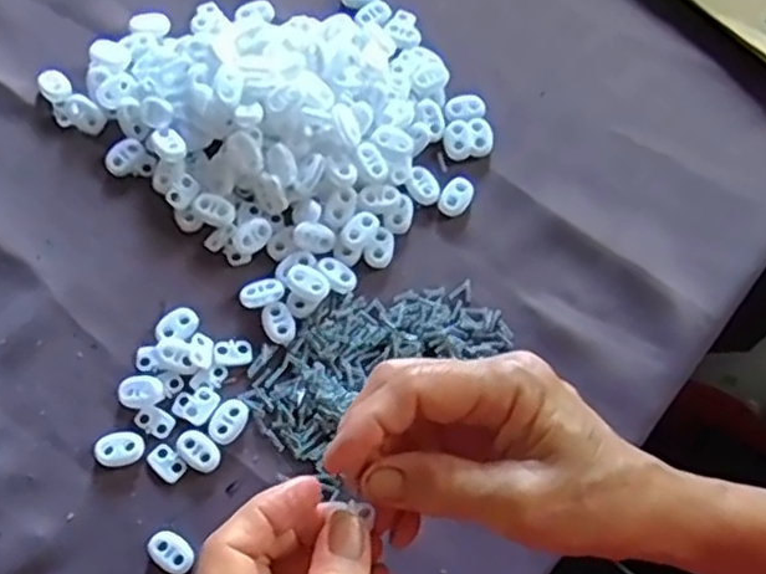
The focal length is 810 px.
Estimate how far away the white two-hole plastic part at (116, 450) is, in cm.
38.3
